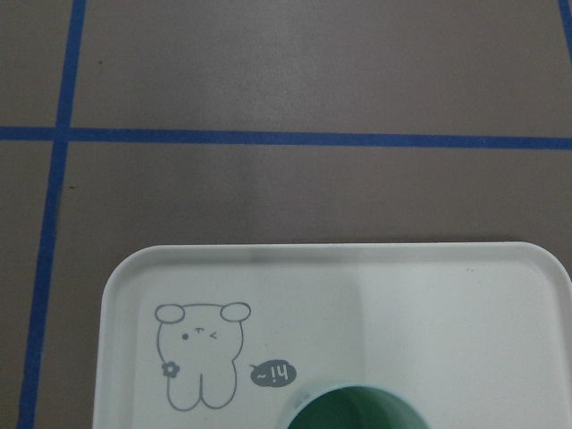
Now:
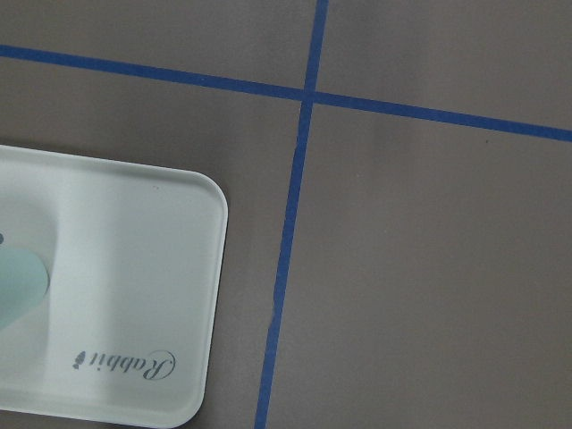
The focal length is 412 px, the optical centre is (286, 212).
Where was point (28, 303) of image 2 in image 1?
out of view
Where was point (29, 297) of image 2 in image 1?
out of view
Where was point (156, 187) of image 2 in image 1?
[471, 269]
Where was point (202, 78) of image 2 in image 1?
[484, 140]
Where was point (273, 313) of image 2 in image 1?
out of view
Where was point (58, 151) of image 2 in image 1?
[344, 244]
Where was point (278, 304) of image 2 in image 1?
out of view
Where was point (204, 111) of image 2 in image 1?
[495, 174]
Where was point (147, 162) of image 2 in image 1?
[449, 241]
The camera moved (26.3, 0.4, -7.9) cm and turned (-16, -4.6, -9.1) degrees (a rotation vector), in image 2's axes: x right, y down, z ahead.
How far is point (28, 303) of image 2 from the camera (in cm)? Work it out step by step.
Same point in image 1: out of view, so can't triangulate
Depth: about 35.6 cm
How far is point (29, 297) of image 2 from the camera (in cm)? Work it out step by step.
Same point in image 1: out of view, so can't triangulate
Depth: about 35.7 cm
